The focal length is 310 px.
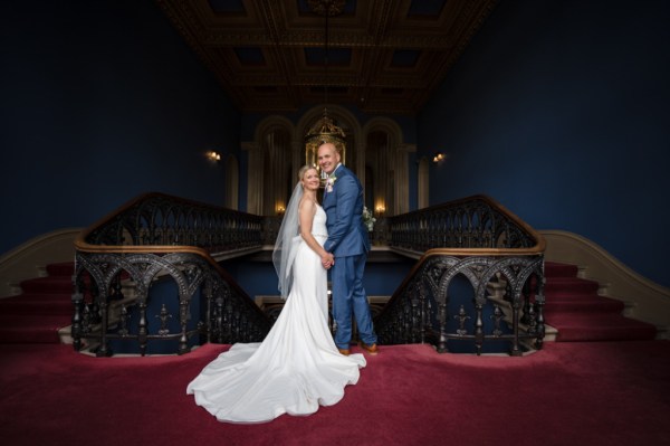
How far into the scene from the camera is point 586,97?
15.5ft

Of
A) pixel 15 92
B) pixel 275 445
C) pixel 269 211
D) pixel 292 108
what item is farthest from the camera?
pixel 269 211

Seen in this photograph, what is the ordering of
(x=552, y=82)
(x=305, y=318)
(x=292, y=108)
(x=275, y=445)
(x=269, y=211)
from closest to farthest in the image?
(x=275, y=445) → (x=305, y=318) → (x=552, y=82) → (x=292, y=108) → (x=269, y=211)

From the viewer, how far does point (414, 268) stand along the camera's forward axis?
3355 mm

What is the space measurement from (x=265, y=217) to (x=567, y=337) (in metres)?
9.14

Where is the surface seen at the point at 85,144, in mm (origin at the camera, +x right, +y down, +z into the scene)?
(-4195, -1314, 5160)

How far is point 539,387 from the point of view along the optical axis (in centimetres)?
227

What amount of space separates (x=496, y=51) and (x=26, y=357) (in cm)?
938

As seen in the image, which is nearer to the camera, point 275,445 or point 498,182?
point 275,445

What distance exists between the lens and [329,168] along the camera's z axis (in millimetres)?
2801

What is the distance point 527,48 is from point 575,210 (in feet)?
11.2

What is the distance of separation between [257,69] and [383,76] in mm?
4310

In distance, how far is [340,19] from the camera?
7938 millimetres

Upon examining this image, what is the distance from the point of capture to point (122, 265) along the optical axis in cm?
300

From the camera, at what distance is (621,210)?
4.19 meters

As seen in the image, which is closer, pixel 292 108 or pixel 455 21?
pixel 455 21

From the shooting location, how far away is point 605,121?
442cm

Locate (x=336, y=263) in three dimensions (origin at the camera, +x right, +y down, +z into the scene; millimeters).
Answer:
(15, 364, 2779)

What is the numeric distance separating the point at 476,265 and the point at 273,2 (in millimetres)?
7504

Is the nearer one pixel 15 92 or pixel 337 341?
pixel 337 341

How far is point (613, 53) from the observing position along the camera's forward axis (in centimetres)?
433

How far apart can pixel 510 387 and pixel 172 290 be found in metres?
6.71

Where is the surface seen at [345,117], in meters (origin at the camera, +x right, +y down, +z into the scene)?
(0.45, -4.47, 13.08)
